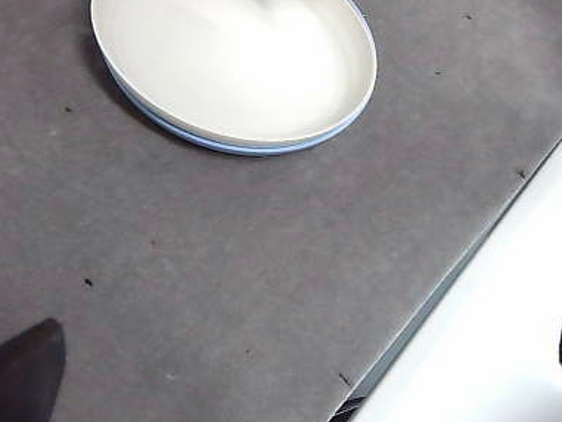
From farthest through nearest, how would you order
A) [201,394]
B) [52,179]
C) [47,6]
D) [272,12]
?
1. [272,12]
2. [47,6]
3. [52,179]
4. [201,394]

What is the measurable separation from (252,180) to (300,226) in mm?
45

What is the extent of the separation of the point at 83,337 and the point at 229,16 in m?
0.26

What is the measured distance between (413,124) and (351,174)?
0.07m

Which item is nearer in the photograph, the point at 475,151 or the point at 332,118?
the point at 332,118

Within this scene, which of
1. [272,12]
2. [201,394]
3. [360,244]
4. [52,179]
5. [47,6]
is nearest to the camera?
[201,394]

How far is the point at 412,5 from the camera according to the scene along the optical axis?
0.57 meters

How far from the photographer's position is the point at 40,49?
46.0 cm

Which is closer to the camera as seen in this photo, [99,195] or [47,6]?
[99,195]

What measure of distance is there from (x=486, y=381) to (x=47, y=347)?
0.35 m

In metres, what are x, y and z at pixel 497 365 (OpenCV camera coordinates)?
(0.136, 0.097, 0.421)

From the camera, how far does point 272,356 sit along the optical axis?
0.40 meters

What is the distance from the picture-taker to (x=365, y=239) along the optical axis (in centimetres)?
44.6

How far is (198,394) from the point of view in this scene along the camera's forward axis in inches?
14.82

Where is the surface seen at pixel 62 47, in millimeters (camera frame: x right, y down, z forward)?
(-150, -112, 465)

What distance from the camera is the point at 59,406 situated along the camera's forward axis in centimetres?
35.9

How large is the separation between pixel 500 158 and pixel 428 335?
16.4 cm

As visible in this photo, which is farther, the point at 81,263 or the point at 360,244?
the point at 360,244

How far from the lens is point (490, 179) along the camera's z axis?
494 mm

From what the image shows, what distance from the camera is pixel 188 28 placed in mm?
489

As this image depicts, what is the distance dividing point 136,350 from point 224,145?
141 mm

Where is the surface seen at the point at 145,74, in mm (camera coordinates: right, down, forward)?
(-93, -94, 461)

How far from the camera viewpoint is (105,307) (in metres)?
0.39
